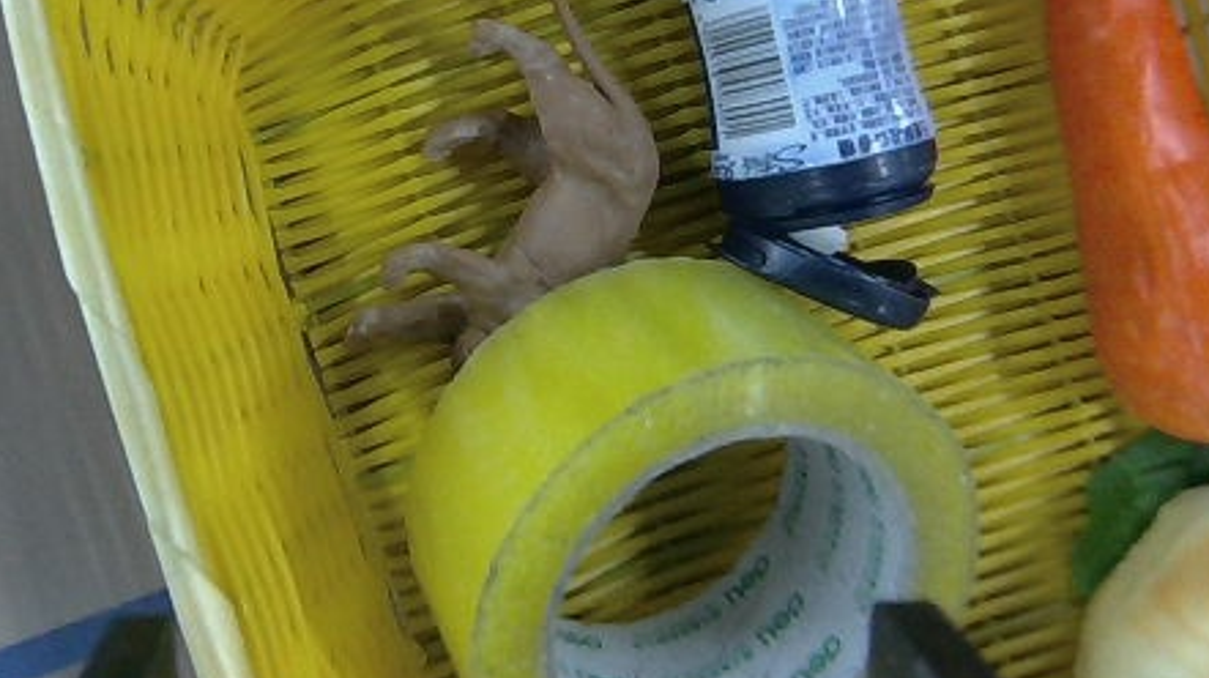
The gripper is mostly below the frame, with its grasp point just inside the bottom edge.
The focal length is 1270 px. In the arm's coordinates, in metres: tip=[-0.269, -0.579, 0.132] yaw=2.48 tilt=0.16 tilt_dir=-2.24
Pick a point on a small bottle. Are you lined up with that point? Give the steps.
Small bottle: at (800, 56)
Spot straight below the gripper: (487, 521)
Error right in the image ≈ 0.069 m
Error up in the image ≈ 0.090 m
Image right, in the arm's axes = (cos(yaw), sin(yaw)) = (cos(2.48), sin(2.48)) = (-0.789, 0.614)
Image up, in the arm's axes = (-sin(yaw), cos(yaw)) = (-0.614, -0.789)
Move = error right * image right + error up * image up = 0.069 * (-0.789, 0.614) + 0.090 * (-0.614, -0.789) = (-0.110, -0.029) m
Target = tip + move = (-0.269, -0.579) + (-0.110, -0.029) = (-0.379, -0.608) m
Distance to move = sqrt((-0.110)^2 + (-0.029)^2) = 0.114 m
Lined up (within 0.02 m)? 0.114 >= 0.02, so no
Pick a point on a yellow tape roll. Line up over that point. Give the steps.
Yellow tape roll: at (690, 542)
Spot straight below the gripper: (487, 521)
Error right in the image ≈ 0.052 m
Error up in the image ≈ -0.021 m
Image right, in the arm's axes = (cos(yaw), sin(yaw)) = (cos(2.48), sin(2.48)) = (-0.789, 0.614)
Image up, in the arm's axes = (-sin(yaw), cos(yaw)) = (-0.614, -0.789)
Move = error right * image right + error up * image up = 0.052 * (-0.789, 0.614) + (-0.021) * (-0.614, -0.789) = (-0.028, 0.048) m
Target = tip + move = (-0.269, -0.579) + (-0.028, 0.048) = (-0.297, -0.531) m
Distance to move = sqrt((-0.028)^2 + 0.048^2) = 0.056 m
Lined up before moving (within 0.02 m)? 0.056 >= 0.02, so no
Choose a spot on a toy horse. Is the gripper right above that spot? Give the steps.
Toy horse: at (540, 190)
Spot straight below the gripper: (487, 521)
Error right in the image ≈ 0.015 m
Error up in the image ≈ 0.064 m
Image right, in the arm's axes = (cos(yaw), sin(yaw)) = (cos(2.48), sin(2.48)) = (-0.789, 0.614)
Image up, in the arm's axes = (-sin(yaw), cos(yaw)) = (-0.614, -0.789)
Move = error right * image right + error up * image up = 0.015 * (-0.789, 0.614) + 0.064 * (-0.614, -0.789) = (-0.051, -0.041) m
Target = tip + move = (-0.269, -0.579) + (-0.051, -0.041) = (-0.320, -0.620) m
Distance to move = sqrt((-0.051)^2 + (-0.041)^2) = 0.065 m
Lined up (within 0.02 m)? 0.065 >= 0.02, so no
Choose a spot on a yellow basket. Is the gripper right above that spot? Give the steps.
Yellow basket: at (86, 77)
Spot straight below the gripper: (487, 521)
Error right in the image ≈ -0.079 m
Error up in the image ≈ 0.087 m
Image right, in the arm's axes = (cos(yaw), sin(yaw)) = (cos(2.48), sin(2.48)) = (-0.789, 0.614)
Image up, in the arm's axes = (-sin(yaw), cos(yaw)) = (-0.614, -0.789)
Move = error right * image right + error up * image up = -0.079 * (-0.789, 0.614) + 0.087 * (-0.614, -0.789) = (0.009, -0.117) m
Target = tip + move = (-0.269, -0.579) + (0.009, -0.117) = (-0.260, -0.696) m
Distance to move = sqrt(0.009^2 + (-0.117)^2) = 0.117 m
Lined up (within 0.02 m)? 0.117 >= 0.02, so no
